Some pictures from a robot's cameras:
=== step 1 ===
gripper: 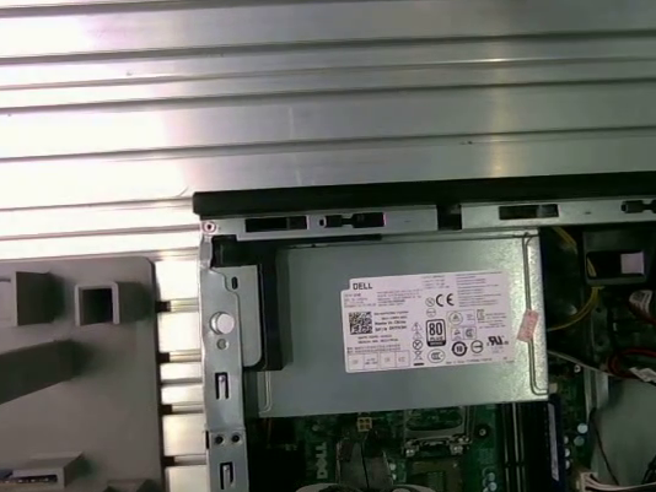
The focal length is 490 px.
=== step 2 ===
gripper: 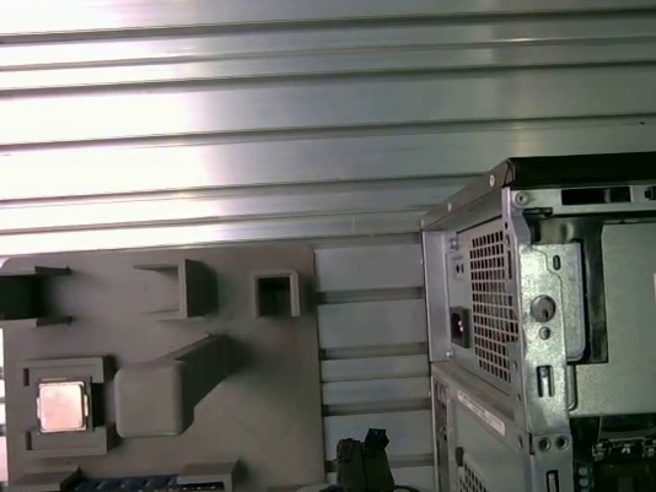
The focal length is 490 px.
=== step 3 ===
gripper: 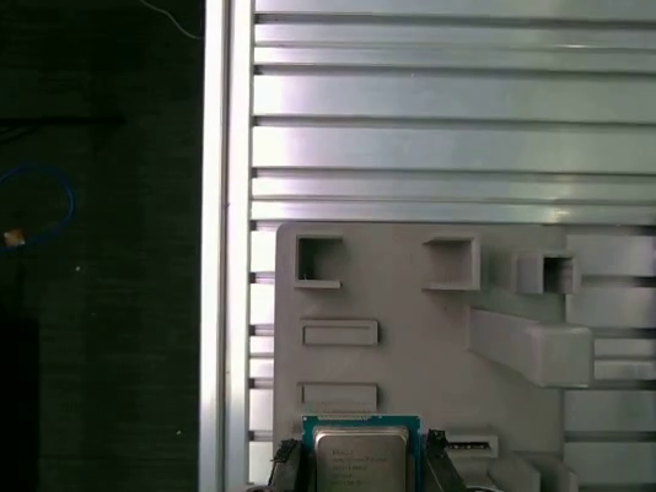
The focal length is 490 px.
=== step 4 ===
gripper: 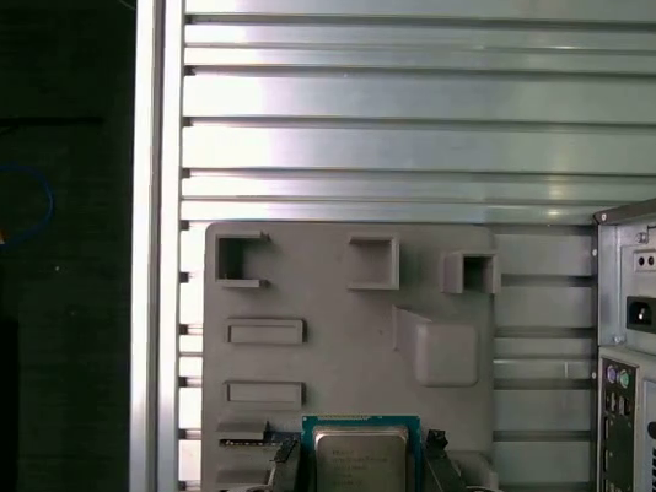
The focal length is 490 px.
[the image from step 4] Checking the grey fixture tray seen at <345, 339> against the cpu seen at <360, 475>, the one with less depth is the cpu.
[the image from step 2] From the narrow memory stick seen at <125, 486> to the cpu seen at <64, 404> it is 69 millimetres.
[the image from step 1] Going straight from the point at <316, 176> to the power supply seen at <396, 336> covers 197 millimetres.
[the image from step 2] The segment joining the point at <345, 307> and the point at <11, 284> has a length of 224 millimetres.
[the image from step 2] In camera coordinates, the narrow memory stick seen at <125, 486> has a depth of 314 millimetres.
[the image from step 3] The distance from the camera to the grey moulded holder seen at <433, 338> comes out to 360 millimetres.
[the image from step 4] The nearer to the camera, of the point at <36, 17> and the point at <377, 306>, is the point at <377, 306>.
